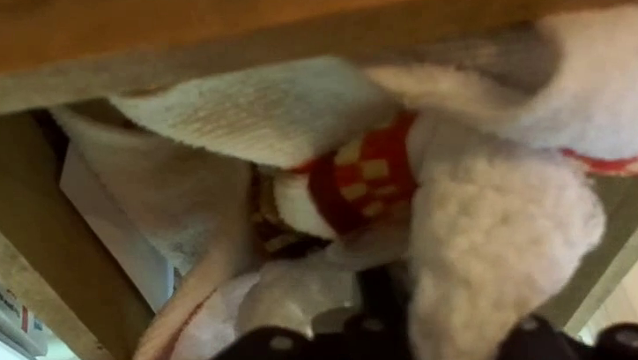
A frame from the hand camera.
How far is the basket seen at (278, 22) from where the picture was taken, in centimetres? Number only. 10.7
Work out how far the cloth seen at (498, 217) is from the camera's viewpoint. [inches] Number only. 4.8
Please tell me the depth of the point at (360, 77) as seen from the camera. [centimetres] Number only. 12.3
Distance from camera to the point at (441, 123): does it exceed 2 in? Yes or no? yes
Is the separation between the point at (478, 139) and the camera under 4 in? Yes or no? no
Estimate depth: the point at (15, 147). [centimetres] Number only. 16.2
